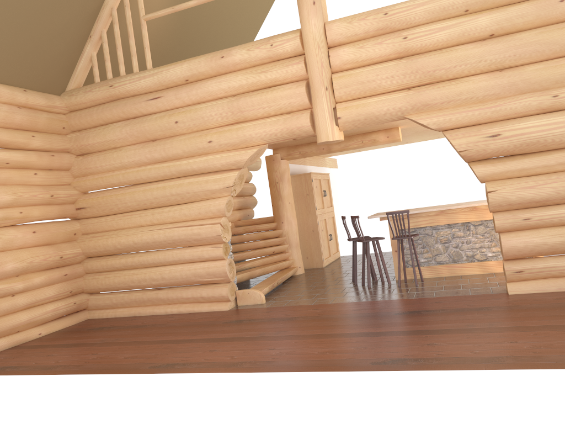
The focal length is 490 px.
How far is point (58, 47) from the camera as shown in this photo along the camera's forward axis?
8.91 metres

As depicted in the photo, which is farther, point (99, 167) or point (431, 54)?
point (99, 167)

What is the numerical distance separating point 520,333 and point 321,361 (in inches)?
84.3

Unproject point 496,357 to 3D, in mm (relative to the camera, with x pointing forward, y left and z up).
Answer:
(4613, -2021, -1371)

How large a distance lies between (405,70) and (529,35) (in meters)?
1.71

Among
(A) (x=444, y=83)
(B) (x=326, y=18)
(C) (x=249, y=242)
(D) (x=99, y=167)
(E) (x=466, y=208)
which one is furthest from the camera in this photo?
(C) (x=249, y=242)

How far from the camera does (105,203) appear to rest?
938cm

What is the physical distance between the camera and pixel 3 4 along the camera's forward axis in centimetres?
761

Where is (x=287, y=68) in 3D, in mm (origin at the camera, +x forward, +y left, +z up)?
(7998, -86, 2349)

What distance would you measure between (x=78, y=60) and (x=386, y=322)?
7.54 metres

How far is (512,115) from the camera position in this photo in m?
6.96

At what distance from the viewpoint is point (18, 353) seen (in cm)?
744

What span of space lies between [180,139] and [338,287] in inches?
157

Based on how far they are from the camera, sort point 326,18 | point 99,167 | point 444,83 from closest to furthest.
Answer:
point 444,83, point 326,18, point 99,167

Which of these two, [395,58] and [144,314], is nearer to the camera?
[395,58]

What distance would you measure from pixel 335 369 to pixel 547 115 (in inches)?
184

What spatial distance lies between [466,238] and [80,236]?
7353mm

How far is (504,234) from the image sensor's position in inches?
277

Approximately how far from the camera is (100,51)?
9812 mm

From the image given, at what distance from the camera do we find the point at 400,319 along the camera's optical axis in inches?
252

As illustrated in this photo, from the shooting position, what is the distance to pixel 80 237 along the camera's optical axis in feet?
31.6

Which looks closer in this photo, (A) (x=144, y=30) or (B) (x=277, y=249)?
(A) (x=144, y=30)

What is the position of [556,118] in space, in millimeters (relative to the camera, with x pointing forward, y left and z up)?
(6687, -3751, 1278)
